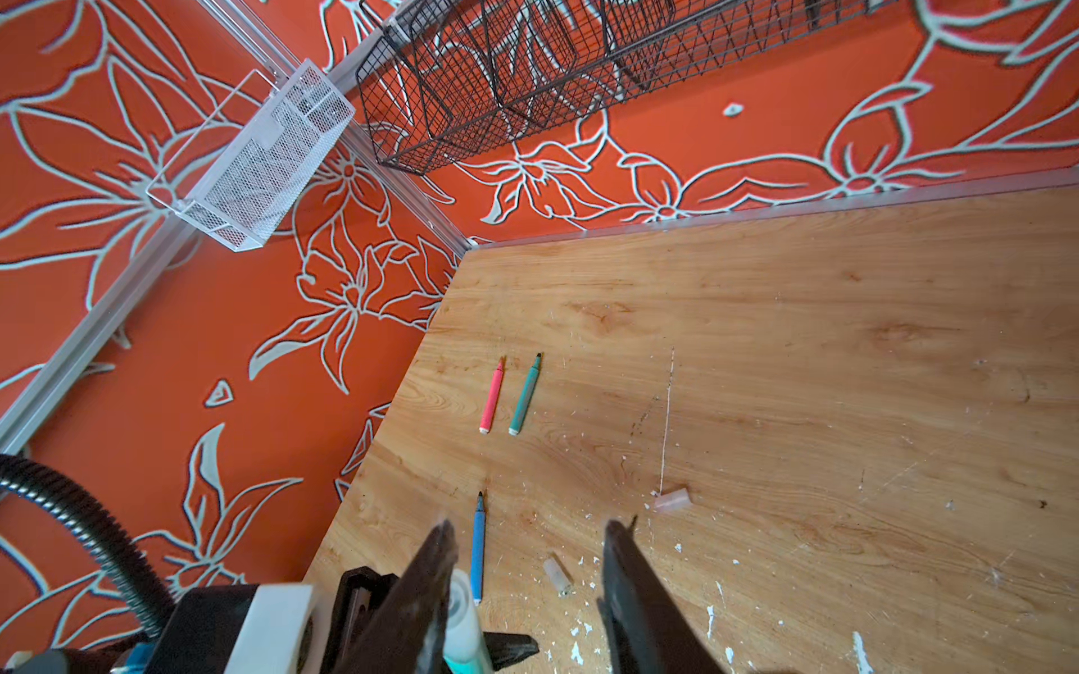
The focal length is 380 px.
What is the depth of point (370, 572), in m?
0.216
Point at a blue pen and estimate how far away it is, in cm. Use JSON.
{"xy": [478, 548], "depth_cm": 48.8}
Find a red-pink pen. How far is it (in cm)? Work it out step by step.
Position in the image: (492, 396)
Edge pixels: (483, 433), (504, 356)
Size in the image = √((504 − 483)² + (433 − 356)²) = 80 px
True size ≈ 12.4 cm
Depth = focal length × true size ÷ size in the image = 380 × 12.4 ÷ 80 = 58.9 cm
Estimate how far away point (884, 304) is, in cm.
37.6
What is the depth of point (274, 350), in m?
0.662
